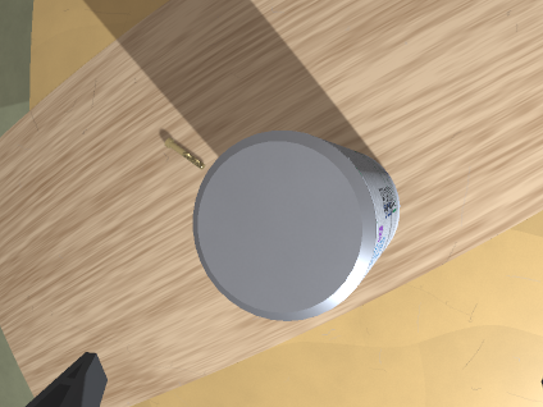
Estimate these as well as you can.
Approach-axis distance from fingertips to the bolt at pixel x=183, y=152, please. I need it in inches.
About 8.0 in along the axis.
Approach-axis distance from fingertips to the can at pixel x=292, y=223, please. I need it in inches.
About 2.7 in along the axis.
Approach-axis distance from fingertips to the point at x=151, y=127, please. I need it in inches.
About 8.7 in along the axis.
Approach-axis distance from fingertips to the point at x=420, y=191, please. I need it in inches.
About 6.7 in along the axis.
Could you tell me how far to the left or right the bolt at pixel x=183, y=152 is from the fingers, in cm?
Should be 8.6 cm to the left.
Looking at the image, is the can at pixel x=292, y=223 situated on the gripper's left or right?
Looks like left.
